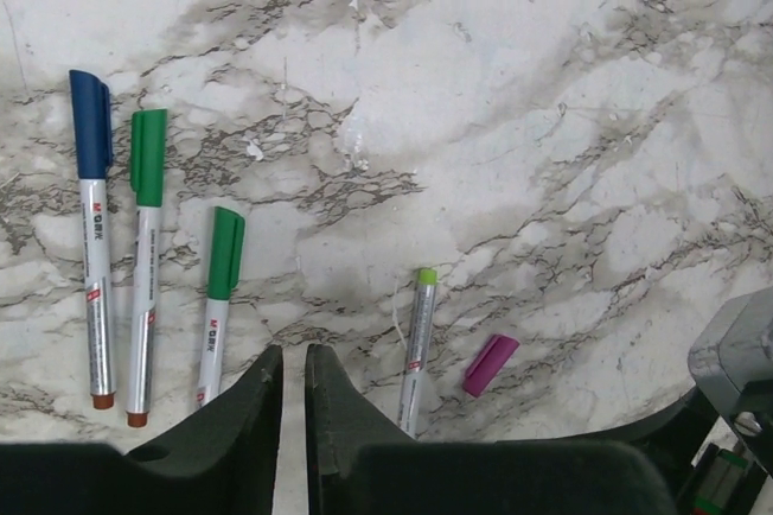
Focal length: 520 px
- Estimate the camera's range to the green-capped pen at pixel (147, 119). Reply in plain English.
- The depth is 21.1 cm.
- Determine the left-right offset of the blue cap at pixel (91, 94) from the fingertips. Reply in plain English.
- Around 8.2 cm to the left.
- Looking at the gripper, is the green-capped pen at pixel (147, 119) off to its left or its right? Reply in plain English.
- I'd say left.
- Is the gripper more to the left than the magenta cap at pixel (496, 353) is? Reply YES or NO.
- YES
